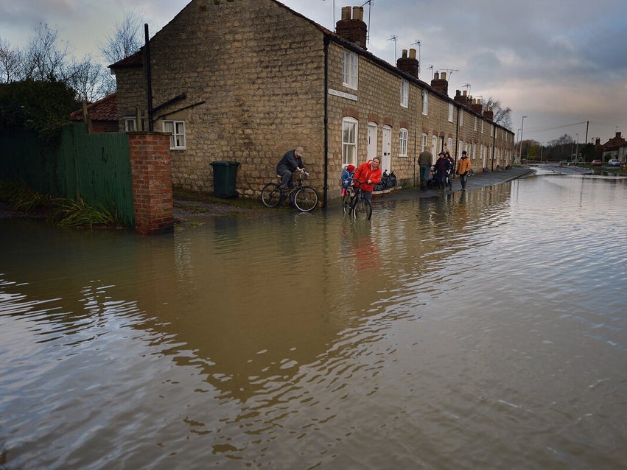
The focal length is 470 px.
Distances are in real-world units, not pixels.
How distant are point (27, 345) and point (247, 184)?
495 inches

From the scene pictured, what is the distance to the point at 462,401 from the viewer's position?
10.5ft

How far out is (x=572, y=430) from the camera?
285 cm

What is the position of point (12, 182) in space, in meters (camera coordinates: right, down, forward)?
(-8.72, -1.53, 13.94)

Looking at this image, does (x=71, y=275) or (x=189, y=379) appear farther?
(x=71, y=275)

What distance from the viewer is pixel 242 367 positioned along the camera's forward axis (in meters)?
3.76

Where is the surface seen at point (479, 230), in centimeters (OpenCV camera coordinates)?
(363, -11, 1018)

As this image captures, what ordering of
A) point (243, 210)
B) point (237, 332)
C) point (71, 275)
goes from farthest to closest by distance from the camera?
point (243, 210), point (71, 275), point (237, 332)

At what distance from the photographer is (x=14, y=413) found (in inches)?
125

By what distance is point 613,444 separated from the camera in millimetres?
2714

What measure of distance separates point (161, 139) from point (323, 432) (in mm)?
8283

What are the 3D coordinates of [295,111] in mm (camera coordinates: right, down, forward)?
(-570, -4029, 15394)

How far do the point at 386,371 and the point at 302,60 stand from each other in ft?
43.5

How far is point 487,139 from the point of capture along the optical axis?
148 ft

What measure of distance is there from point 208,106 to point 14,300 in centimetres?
1242

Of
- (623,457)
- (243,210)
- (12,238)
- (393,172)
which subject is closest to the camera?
(623,457)

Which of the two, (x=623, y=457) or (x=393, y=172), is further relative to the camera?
(x=393, y=172)

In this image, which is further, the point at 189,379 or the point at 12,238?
the point at 12,238

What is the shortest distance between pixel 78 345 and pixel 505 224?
9.58 metres

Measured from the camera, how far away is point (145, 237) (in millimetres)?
9354

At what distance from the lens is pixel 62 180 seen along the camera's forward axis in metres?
11.9

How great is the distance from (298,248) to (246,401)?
520 cm

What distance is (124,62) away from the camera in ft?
60.7
